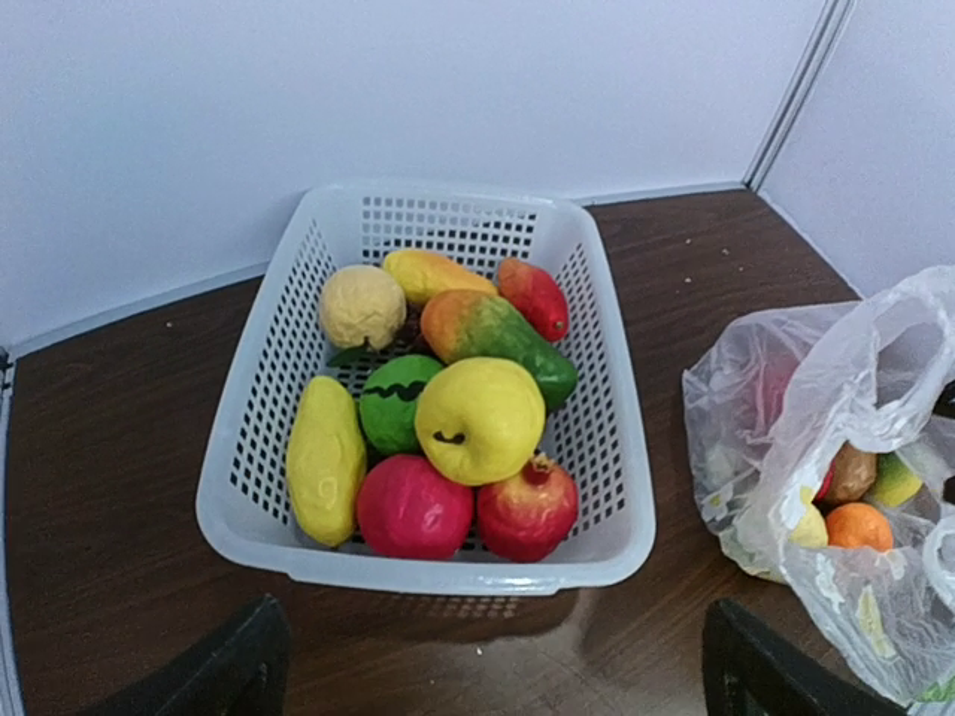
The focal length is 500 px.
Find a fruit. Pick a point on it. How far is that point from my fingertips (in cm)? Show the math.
Where the fingertips would meet: at (495, 633), depth ≈ 9.3 cm
Fruit: at (479, 418), depth ≈ 26.8 cm
Ahead = object depth − fingertip depth = 26.8 − 9.3 = 17.5 cm
Right of the fingertips ≈ -0.7 cm
Down from the fingertips ≈ -2.9 cm
Straight-line distance = √(ahead² + right² + down²) = √(17.5² + (-0.7)² + (-2.9)²) = 17.8 cm
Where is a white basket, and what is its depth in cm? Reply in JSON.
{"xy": [343, 224], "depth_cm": 44.6}
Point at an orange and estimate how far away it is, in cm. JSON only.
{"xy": [857, 525], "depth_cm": 34.2}
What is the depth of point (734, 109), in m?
0.643
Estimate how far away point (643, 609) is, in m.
0.342
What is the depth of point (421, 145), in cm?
49.2
